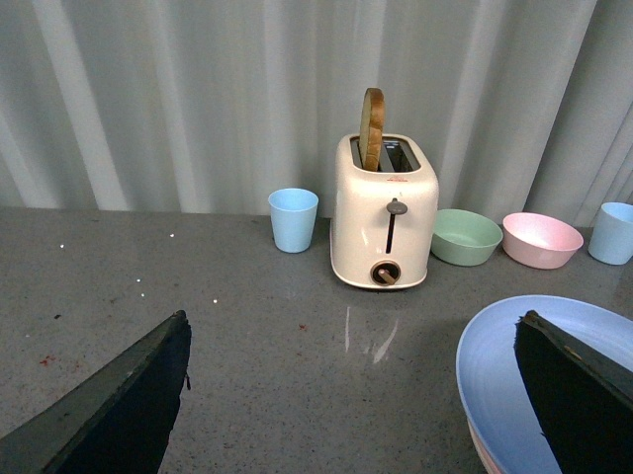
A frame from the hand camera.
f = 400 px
Prompt: I want to know how far the point at column 110, row 435 is from the camera. (Unit: centimetres) Number only.
Response: 6.6

Prompt: what is distance between the point at column 393, row 264 and the point at column 214, row 24
(Unit: centimetres) Number only.
Response: 45.0

Prompt: The point at column 565, row 126 is further than the point at column 393, row 264 by how much in centimetres? Number only.
Response: 13.3

Prompt: Out of the point at column 460, row 162 and the point at column 214, row 24, which is closer in?
Response: point at column 214, row 24

Prompt: From where this photo was taken, how far away is the point at column 290, row 77 in centimetres? Number only.
Response: 62.4

Prompt: Give an estimate of the distance between the point at column 290, row 77 and the point at column 60, row 48. (Unit: centimetres) Number only.
Response: 34.7

Prompt: Let me check the distance from the point at column 110, row 435 to the point at column 565, row 126. (Unit: centimetres) Number only.
Response: 77.6

Prompt: how far away is the point at column 60, row 48 from the camera in this shot
(Unit: centimetres) Number only.
Response: 58.9

